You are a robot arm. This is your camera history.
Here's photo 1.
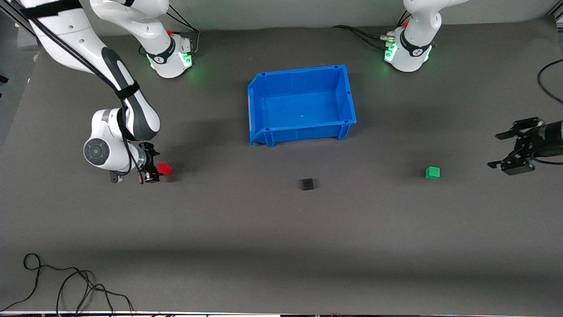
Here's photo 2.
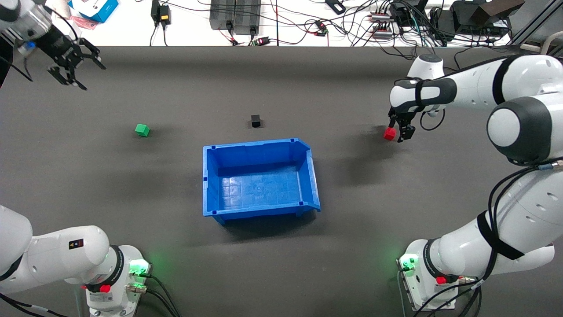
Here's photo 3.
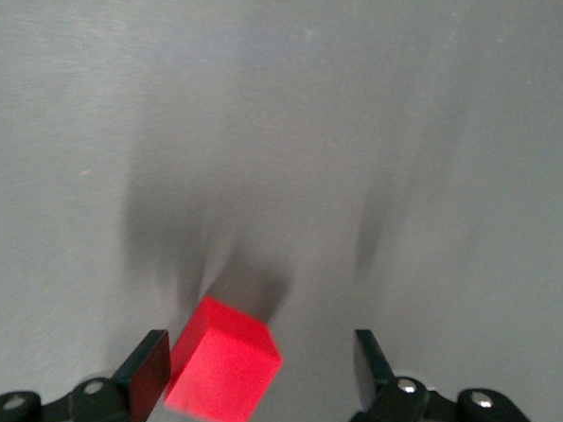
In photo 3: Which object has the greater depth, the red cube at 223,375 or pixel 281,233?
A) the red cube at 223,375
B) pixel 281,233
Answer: B
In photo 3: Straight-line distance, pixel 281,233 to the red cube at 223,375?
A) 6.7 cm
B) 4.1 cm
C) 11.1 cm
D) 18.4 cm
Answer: A
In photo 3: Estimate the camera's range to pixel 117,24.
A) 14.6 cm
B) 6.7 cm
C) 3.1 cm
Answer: A
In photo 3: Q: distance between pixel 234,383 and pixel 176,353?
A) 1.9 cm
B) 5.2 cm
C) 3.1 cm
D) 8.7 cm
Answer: C
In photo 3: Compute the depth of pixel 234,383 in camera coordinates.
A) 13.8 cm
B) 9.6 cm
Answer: A
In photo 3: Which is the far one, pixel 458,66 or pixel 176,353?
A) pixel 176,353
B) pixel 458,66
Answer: B
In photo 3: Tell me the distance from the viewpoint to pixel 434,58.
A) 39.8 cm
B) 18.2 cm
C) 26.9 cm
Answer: B
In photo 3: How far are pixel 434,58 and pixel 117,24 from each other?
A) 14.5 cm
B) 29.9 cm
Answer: A
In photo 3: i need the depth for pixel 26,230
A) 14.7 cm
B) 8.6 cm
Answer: A
